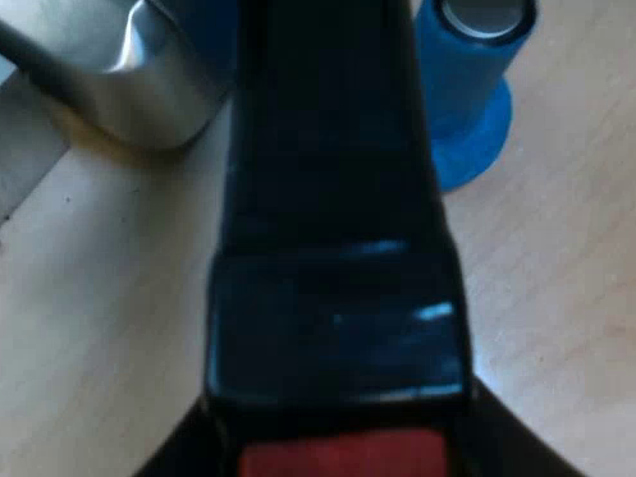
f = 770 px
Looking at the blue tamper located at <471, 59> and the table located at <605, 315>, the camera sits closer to the blue tamper.
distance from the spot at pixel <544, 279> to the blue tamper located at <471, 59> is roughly 8 cm
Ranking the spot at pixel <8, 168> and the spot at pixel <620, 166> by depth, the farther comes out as the spot at pixel <620, 166>.
